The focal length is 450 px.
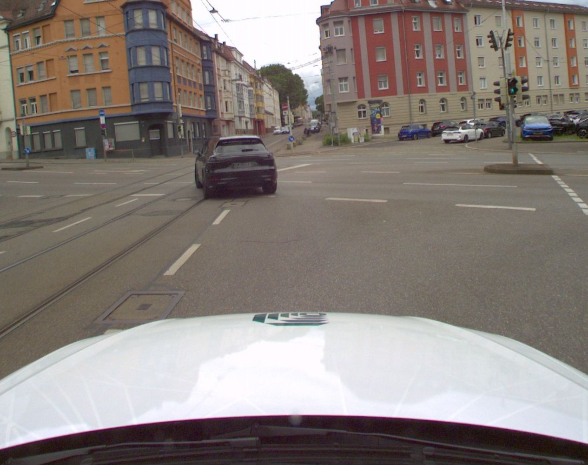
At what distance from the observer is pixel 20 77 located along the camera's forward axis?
4389cm

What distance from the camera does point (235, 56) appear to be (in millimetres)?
74687

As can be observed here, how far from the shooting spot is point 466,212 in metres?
8.98

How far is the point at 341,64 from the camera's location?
5048 cm

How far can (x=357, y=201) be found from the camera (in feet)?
34.1

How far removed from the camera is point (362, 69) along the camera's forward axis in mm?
50977

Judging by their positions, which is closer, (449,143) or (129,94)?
(449,143)

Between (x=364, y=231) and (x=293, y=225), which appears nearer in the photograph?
(x=364, y=231)

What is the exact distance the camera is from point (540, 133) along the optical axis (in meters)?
28.8

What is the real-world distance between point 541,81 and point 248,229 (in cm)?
6728

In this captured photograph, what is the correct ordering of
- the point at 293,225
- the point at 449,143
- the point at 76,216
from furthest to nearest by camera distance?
1. the point at 449,143
2. the point at 76,216
3. the point at 293,225

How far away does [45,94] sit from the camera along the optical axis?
42227mm

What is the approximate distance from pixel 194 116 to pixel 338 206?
45427mm

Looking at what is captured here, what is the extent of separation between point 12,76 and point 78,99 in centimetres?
944

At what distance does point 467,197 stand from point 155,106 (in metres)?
35.3

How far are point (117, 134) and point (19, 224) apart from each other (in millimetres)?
34485

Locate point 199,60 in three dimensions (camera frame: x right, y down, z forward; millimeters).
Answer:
(-12202, -21498, 54233)

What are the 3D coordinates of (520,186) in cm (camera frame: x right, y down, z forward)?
(586, -120, 1183)

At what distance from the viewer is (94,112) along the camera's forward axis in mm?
41156

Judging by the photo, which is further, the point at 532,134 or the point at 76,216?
the point at 532,134

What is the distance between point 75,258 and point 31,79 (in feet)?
149

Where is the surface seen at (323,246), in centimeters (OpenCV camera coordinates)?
(41, 17, 674)

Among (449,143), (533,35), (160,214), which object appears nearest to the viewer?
(160,214)
